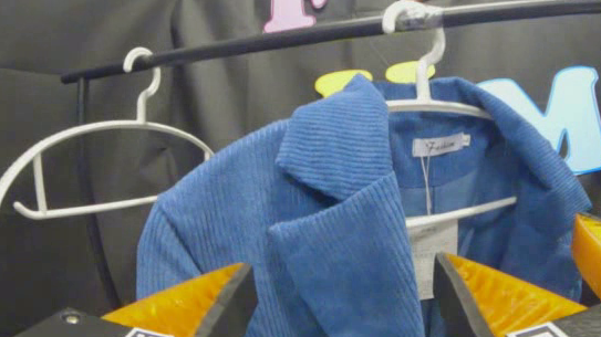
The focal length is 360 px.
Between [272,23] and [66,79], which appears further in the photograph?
[272,23]

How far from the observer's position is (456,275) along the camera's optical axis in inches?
5.32

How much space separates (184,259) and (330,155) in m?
0.12

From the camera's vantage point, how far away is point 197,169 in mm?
213

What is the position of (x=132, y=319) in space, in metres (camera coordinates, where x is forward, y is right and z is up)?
(0.105, -0.059, -0.065)

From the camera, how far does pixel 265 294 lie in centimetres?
21.3

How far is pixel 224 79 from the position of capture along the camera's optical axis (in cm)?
116.7

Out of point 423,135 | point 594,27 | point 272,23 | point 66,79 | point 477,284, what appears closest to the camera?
point 477,284

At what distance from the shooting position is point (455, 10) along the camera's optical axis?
250 millimetres

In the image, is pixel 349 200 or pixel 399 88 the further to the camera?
pixel 399 88

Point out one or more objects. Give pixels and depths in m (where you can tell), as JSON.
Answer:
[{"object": "empty white hanger", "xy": [91, 166]}, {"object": "blue jacket", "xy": [334, 254], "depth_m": 0.205}]

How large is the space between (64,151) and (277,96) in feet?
2.28

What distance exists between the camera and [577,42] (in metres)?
0.69

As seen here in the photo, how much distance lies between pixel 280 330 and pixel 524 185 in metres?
0.23

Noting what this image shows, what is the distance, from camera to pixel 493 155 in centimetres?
27.0

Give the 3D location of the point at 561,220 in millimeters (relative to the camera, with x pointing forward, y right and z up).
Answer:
(235, 209, -65)

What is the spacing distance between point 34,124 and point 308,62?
86.1 centimetres

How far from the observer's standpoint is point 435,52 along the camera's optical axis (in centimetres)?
26.5
